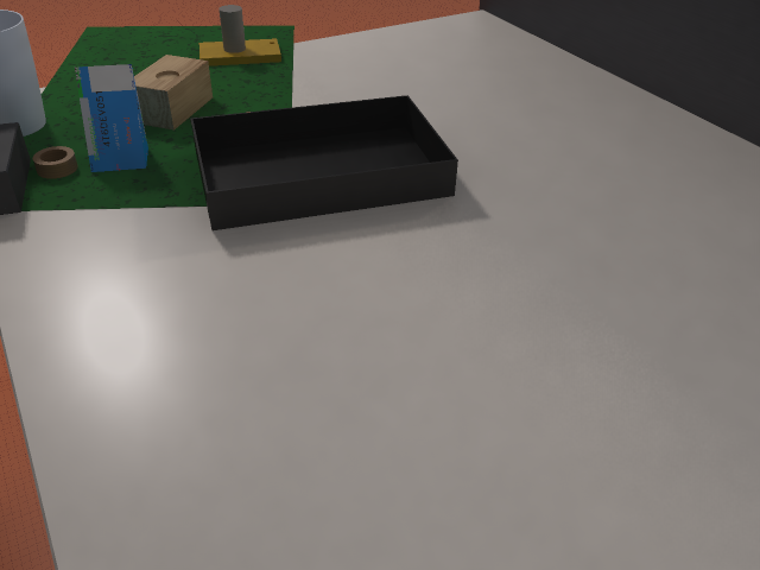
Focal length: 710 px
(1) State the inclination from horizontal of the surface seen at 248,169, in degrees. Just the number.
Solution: 0
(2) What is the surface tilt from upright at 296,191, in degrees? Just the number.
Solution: 0
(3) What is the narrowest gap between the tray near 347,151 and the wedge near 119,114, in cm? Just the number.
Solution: 6
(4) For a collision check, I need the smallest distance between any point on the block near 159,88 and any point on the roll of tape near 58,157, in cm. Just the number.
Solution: 12
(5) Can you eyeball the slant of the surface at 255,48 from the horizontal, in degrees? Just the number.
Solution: 0
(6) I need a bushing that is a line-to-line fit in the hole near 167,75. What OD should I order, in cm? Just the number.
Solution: 3
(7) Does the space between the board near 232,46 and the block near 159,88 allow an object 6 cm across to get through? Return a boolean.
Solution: True
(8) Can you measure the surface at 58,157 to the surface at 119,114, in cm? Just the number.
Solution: 10
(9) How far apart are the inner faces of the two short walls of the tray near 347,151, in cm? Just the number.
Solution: 28
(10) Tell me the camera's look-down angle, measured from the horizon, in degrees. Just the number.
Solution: 39
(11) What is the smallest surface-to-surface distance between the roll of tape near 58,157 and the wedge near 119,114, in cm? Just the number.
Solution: 2
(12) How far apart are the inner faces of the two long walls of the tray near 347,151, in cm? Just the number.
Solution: 18
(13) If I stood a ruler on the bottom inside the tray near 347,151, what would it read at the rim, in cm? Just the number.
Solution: 5
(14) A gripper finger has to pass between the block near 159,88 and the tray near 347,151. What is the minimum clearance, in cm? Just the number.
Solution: 8
